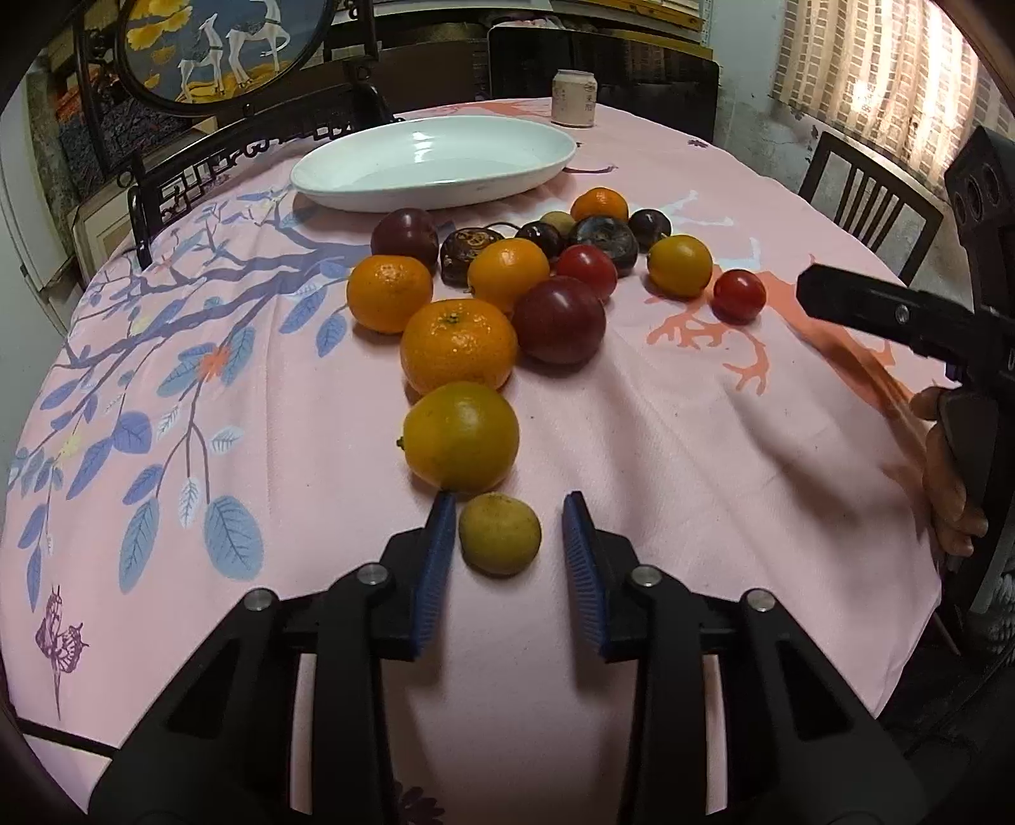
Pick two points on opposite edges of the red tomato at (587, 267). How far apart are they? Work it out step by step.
Real size ≈ 3.1 cm
Edge pixels: (562, 252), (616, 284)
Size in pixels = √((616 − 562)² + (284 − 252)²) = 63 px
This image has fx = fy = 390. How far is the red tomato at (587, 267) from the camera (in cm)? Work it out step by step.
Distance from the camera = focal length × real size / size in pixels = 390 × 3.1 / 63 = 19.2 cm
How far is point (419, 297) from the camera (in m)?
0.167
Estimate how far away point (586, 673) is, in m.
0.092
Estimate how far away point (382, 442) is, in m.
0.142
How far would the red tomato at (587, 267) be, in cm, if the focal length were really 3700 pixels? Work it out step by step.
Distance from the camera = focal length × real size / size in pixels = 3700 × 3.1 / 63 = 182.1 cm
